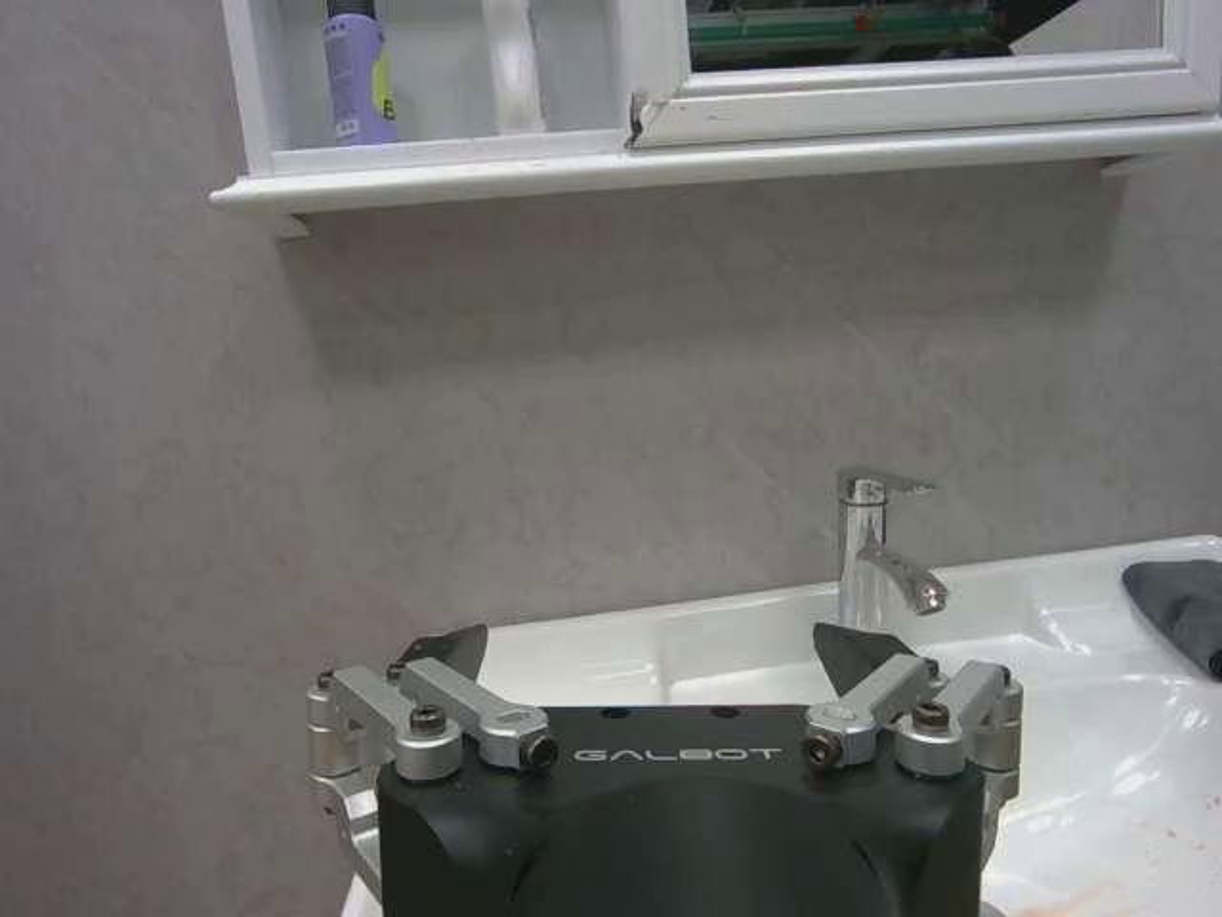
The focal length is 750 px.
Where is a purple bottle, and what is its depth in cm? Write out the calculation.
Pixel: (358, 67)
Endpoints: (328, 75), (389, 68)
Apparent size = sqrt((389 - 328)^2 + (75 - 68)^2) = 61 px
Actual size: about 4.4 cm
Depth = focal length * actual size / apparent size = 750 * 4.4 / 61 = 54.1 cm
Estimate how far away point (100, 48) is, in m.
0.596
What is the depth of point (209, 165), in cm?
61.7
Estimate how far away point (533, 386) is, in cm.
67.0
